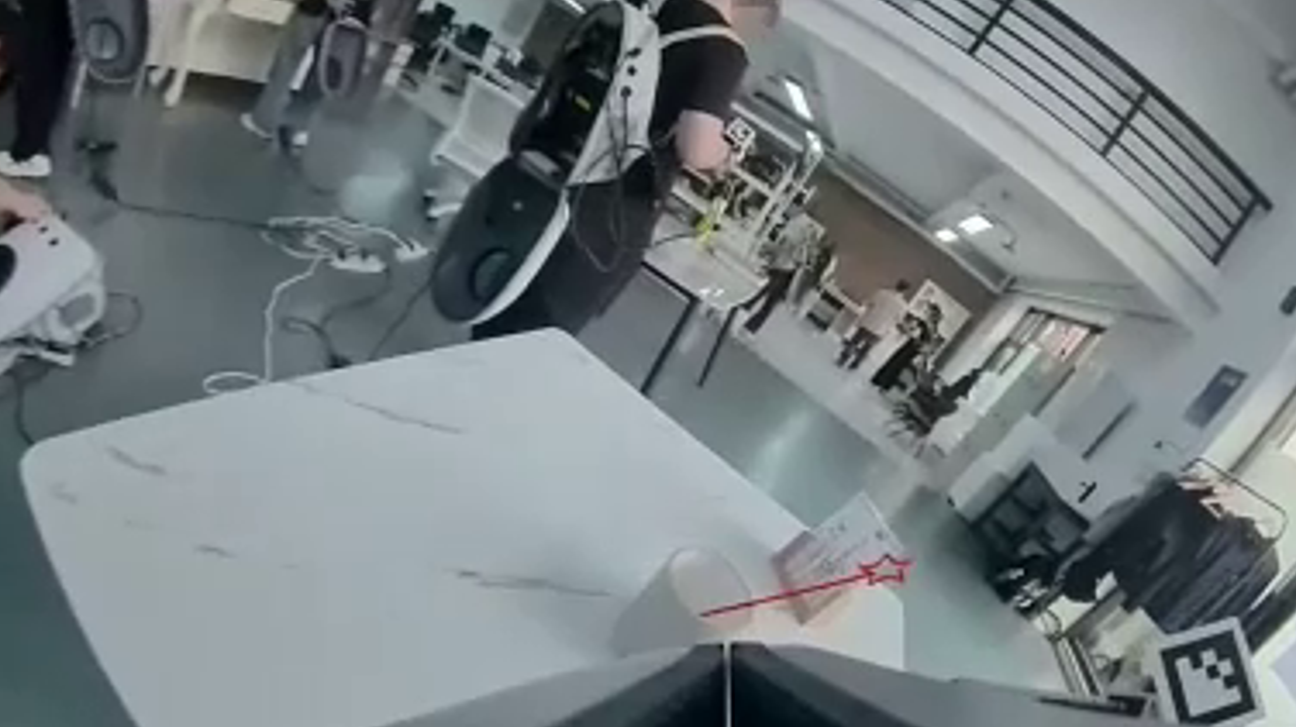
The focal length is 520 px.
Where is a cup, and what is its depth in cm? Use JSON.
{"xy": [691, 584], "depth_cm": 40.8}
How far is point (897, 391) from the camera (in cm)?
486.4
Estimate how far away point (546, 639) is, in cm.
38.2
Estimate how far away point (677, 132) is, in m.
1.185
